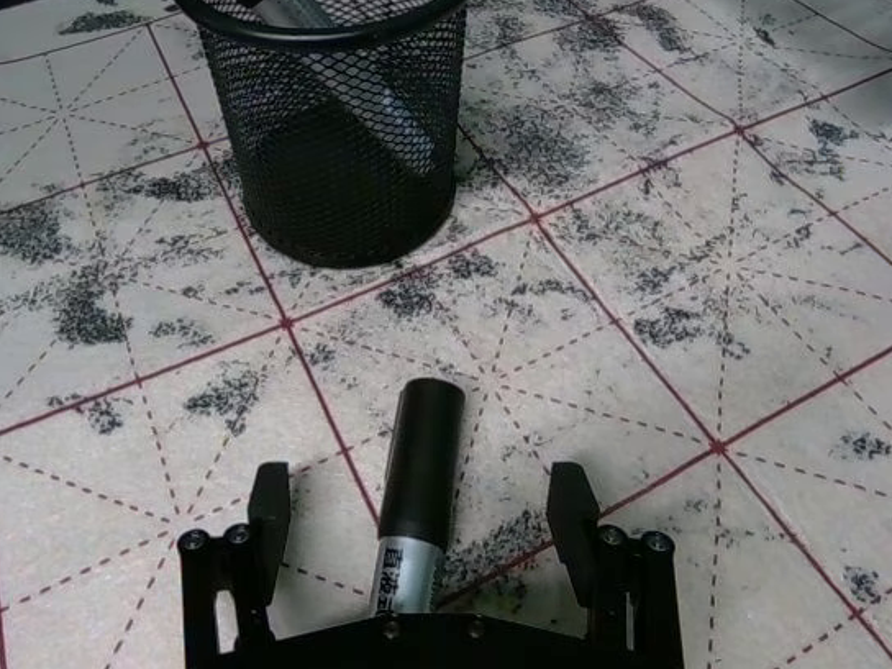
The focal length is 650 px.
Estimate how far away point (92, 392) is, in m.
0.210
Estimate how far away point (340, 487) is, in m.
0.192
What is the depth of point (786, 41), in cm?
30.9
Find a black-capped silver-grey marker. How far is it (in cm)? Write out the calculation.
Location: (423, 446)
Opposite edges: (384, 493), (451, 501)
Apparent size = √((451 − 384)² + (501 − 493)²) = 67 px
Real size ≈ 1.8 cm
Depth = focal length × real size / apparent size = 650 × 1.8 / 67 = 17.5 cm
